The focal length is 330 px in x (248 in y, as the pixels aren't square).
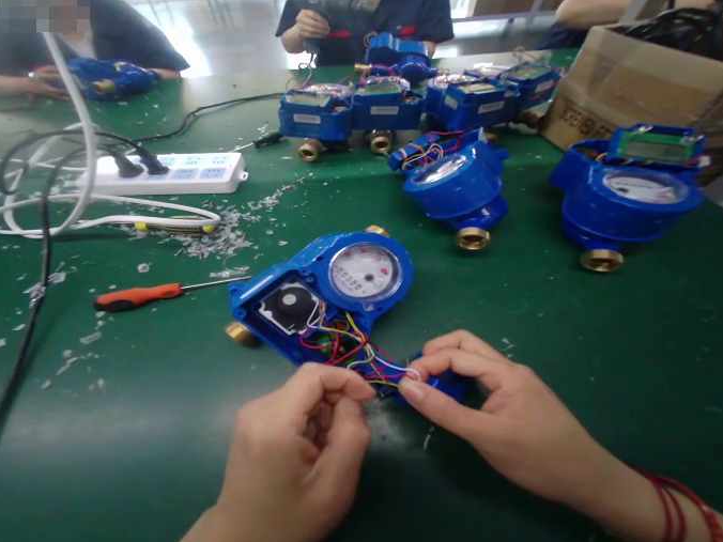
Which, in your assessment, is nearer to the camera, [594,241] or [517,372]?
[517,372]

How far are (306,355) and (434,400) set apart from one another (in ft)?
0.309

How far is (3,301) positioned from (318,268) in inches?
15.05

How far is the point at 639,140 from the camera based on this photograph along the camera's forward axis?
0.335 m

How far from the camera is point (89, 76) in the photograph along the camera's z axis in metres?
0.609

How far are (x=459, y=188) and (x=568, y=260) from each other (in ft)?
0.562

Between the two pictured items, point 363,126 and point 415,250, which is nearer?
point 415,250

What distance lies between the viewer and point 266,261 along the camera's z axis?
0.381 metres

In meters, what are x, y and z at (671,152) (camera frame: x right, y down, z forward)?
(0.304, -0.157, 0.337)

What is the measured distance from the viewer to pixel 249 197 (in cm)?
44.9

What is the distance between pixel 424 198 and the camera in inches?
13.58

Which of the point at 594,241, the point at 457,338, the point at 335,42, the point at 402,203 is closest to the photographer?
the point at 457,338

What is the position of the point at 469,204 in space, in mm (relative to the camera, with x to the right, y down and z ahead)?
(109, -91, 341)

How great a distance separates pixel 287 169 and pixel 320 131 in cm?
9.4

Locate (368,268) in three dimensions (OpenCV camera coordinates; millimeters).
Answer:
(5, -5, 282)

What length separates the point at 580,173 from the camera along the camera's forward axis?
1.147 ft

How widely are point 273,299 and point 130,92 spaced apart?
3.001ft

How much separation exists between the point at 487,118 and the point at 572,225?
25.4 cm

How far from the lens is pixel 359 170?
49.5 cm

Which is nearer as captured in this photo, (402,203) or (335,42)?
(402,203)

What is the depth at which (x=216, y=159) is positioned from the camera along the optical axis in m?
0.461

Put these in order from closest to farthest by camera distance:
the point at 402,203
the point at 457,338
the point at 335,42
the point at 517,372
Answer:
1. the point at 517,372
2. the point at 457,338
3. the point at 402,203
4. the point at 335,42

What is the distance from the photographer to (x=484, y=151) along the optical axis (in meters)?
0.349
